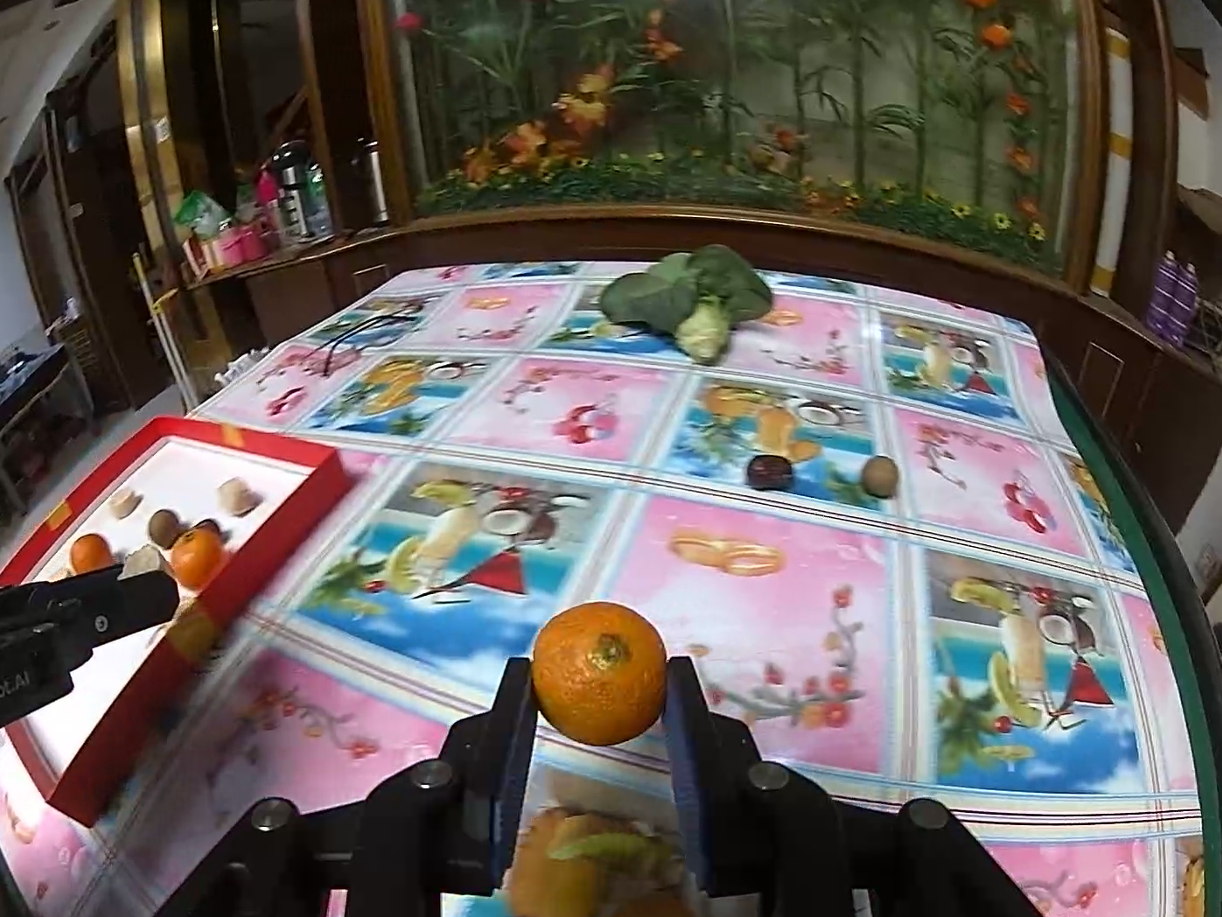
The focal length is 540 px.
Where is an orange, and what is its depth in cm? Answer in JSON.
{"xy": [598, 683], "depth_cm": 10.1}
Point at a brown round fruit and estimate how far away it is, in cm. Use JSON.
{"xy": [880, 475], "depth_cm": 25.5}
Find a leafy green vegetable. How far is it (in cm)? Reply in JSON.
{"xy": [693, 299], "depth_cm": 36.8}
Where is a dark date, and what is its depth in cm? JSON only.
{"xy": [769, 472], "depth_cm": 26.1}
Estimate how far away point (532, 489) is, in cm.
28.3
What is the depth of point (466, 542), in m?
0.258
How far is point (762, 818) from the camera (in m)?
0.066
